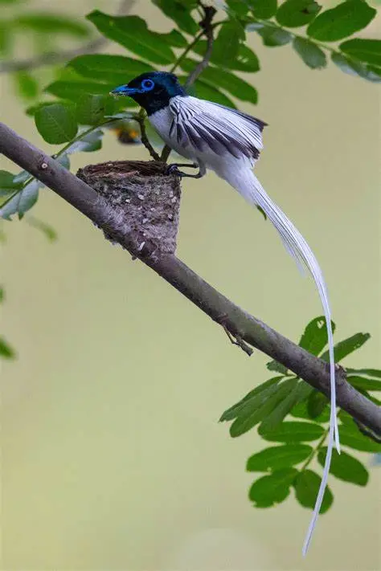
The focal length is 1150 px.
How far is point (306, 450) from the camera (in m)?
0.911
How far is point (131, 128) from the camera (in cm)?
98.3
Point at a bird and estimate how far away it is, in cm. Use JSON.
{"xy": [231, 164], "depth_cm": 84.2}
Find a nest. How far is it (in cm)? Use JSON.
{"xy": [140, 197], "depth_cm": 89.8}
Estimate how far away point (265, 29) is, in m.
0.923
